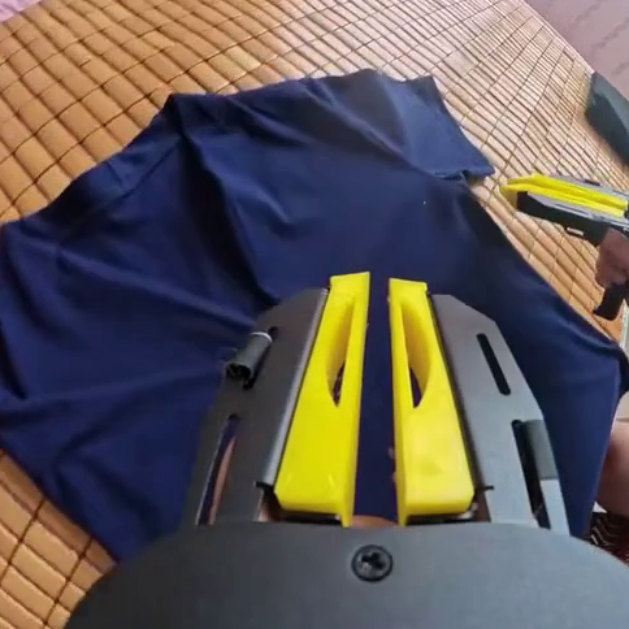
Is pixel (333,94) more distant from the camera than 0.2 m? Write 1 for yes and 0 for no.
1
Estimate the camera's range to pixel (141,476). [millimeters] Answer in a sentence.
From the viewpoint of this photo, pixel (141,476) is 196 mm away.
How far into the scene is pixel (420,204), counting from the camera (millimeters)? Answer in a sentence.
From the lens, pixel (420,204) is about 293 mm away.
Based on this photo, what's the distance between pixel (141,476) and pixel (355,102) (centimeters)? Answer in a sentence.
The distance separating pixel (141,476) and pixel (355,102) is roughly 33.6 cm.
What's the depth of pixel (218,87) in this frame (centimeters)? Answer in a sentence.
Relative to the camera, pixel (218,87) sits at a depth of 27.5 cm.
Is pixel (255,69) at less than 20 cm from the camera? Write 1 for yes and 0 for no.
0
